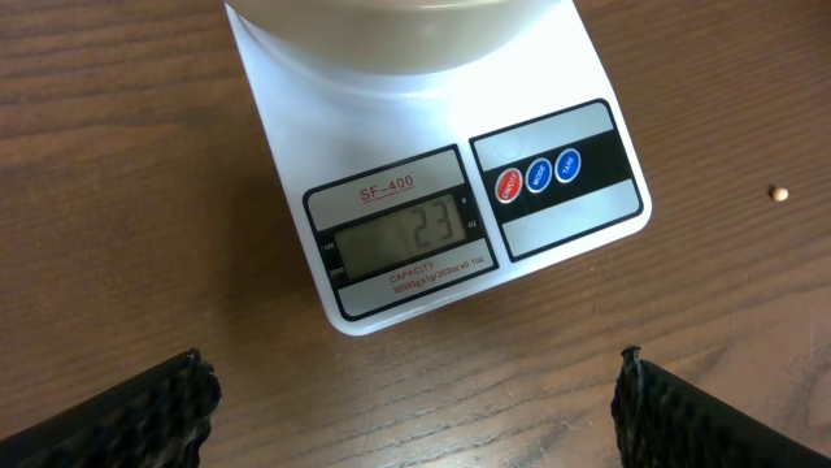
In the left-right direction, how far is the white scale at pixel (460, 170) from the fingers? I need it in cm. A rough figure will do. right: 2 cm
how far till the fingertips are even with the white scale at pixel (460, 170)
I need it in cm. A rough figure will do. 10 cm
Need the vertical delta between the gripper's pointing axis and the white scale at pixel (460, 170) in tool coordinates. I need it in cm. A rough figure will do. up: 2 cm
